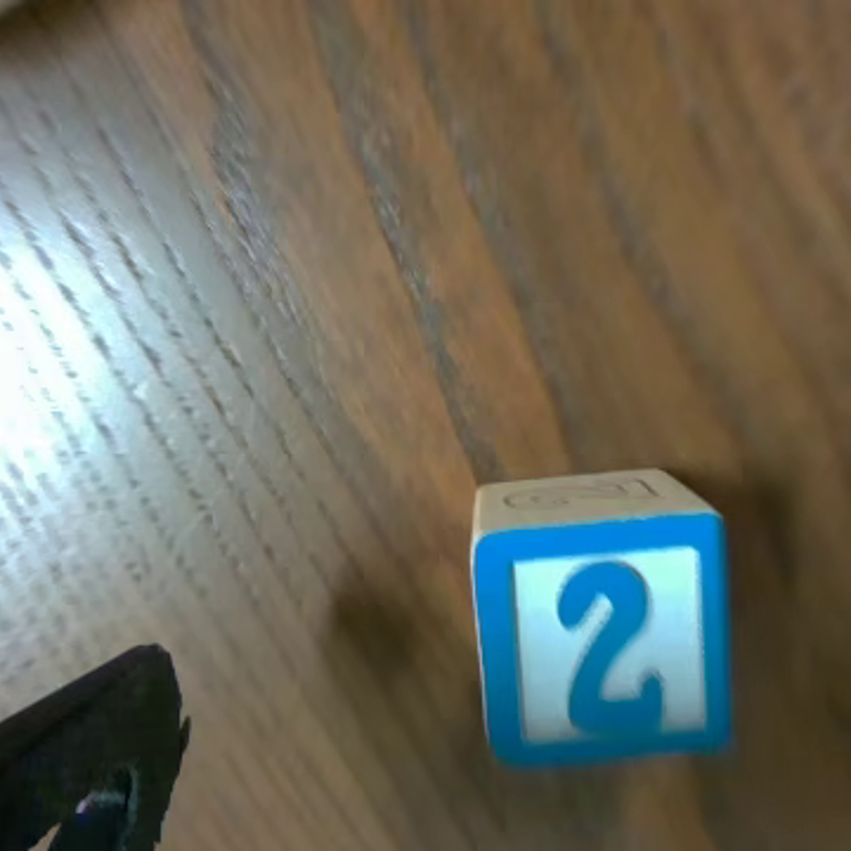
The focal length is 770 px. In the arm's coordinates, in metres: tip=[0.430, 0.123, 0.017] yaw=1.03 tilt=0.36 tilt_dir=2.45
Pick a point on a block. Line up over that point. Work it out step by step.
Block: pixel (596, 544)
Where the gripper would land: (506, 703)
Gap right in the picture ≈ 0.010 m
Gap up in the picture ≈ 0.021 m
Picture right, in the arm's axes = (cos(yaw), sin(yaw)) = (cos(1.03), sin(1.03)) = (0.515, 0.857)
Picture up, in the arm's axes = (-sin(yaw), cos(yaw)) = (-0.857, 0.515)
Move = gap right · picture right + gap up · picture up = 0.010 · (0.515, 0.857) + 0.021 · (-0.857, 0.515) = (-0.013, 0.019) m
New position = tip + move = (0.430, 0.123) + (-0.013, 0.019) = (0.417, 0.142) m
Length of the move = √((-0.013)² + 0.019²) = 0.023 m
Lined up already (within 0.02 m)? 0.023 ≥ 0.02, so no
